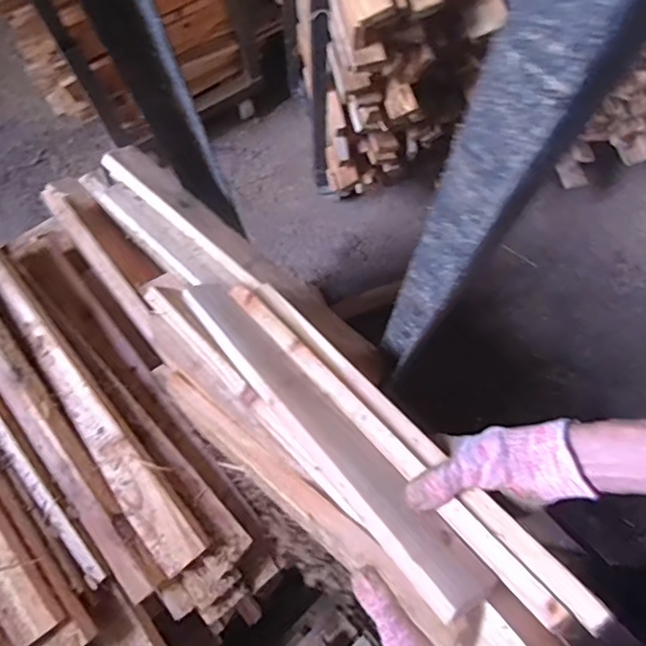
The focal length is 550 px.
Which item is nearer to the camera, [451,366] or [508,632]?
[508,632]

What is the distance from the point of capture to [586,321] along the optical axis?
156.5 cm

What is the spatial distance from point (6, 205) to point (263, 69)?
86.5 cm

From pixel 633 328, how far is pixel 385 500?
133.6 centimetres

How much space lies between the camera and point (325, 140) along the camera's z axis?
1304mm

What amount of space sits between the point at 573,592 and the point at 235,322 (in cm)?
42.5

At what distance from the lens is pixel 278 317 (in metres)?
0.652

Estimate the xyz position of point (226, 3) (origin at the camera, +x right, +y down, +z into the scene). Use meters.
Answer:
(-0.245, -0.815, 1.360)

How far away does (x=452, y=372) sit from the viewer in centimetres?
149.5

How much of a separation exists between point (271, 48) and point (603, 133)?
3.166 ft

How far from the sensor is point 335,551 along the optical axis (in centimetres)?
51.2

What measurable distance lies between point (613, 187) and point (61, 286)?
152.5 centimetres

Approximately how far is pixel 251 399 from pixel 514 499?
10.78 inches

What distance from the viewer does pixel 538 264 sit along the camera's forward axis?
1.588 metres

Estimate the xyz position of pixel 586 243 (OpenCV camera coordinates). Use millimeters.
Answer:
(790, -240, 1597)

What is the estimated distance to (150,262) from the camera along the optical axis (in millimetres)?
820

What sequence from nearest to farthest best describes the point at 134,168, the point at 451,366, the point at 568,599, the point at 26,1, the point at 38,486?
1. the point at 568,599
2. the point at 38,486
3. the point at 134,168
4. the point at 26,1
5. the point at 451,366

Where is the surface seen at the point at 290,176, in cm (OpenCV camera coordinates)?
(-9.8, -45.2, 166.3)

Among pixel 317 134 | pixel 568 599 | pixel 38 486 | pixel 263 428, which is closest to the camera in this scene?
pixel 568 599

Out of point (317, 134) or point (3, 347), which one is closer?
point (3, 347)

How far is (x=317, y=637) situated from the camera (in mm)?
883

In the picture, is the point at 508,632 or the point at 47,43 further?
the point at 47,43

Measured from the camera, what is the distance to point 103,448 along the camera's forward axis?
0.639 meters
